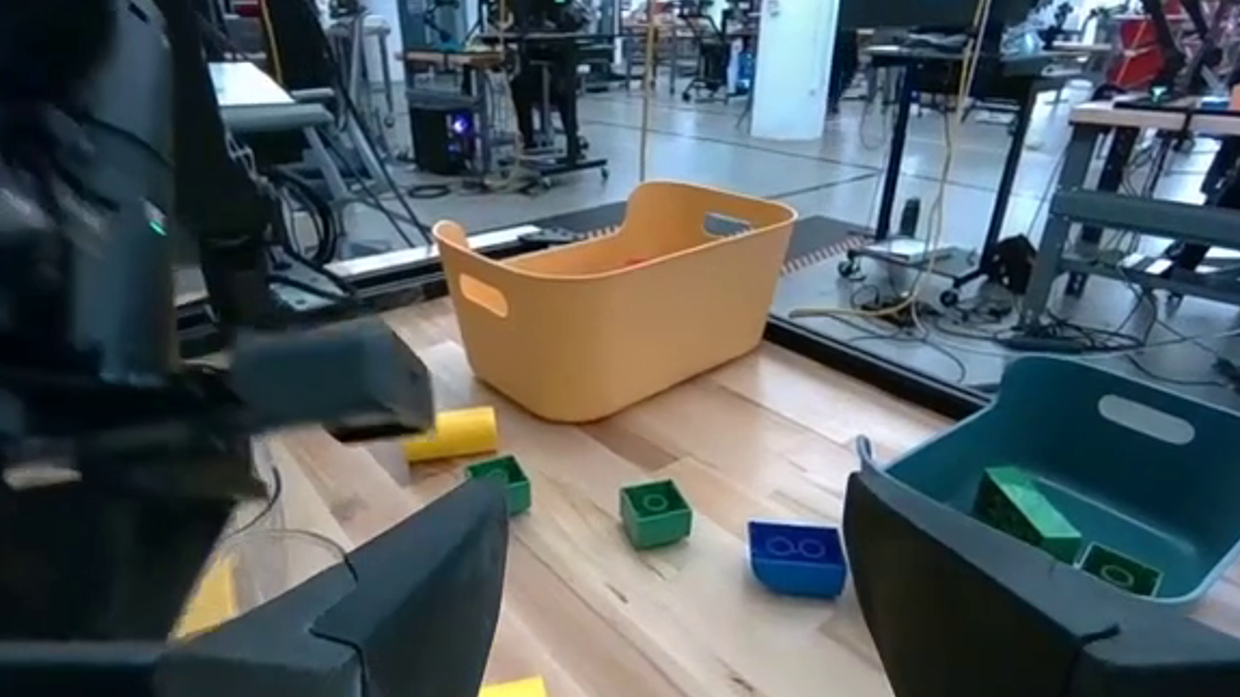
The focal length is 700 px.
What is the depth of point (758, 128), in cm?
555.7
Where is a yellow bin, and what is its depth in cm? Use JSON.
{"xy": [615, 313], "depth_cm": 46.4}
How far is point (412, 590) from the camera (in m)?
0.069
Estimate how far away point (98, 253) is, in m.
0.153
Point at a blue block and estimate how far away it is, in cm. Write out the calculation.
Position in the image: (794, 551)
Opposite edges: (794, 593), (800, 525)
Size in pixels = sqrt((800 - 794)^2 + (593 - 525)^2) = 68 px
Actual size ≈ 3.7 cm
Distance = focal length * actual size / size in pixels = 700 * 3.7 / 68 = 38.1 cm
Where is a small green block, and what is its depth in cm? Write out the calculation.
Position in the image: (654, 508)
Opposite edges: (652, 484), (661, 544)
Size in pixels = sqrt((661 - 652)^2 + (544 - 484)^2) = 61 px
Actual size ≈ 3.5 cm
Distance = focal length * actual size / size in pixels = 700 * 3.5 / 61 = 40.2 cm
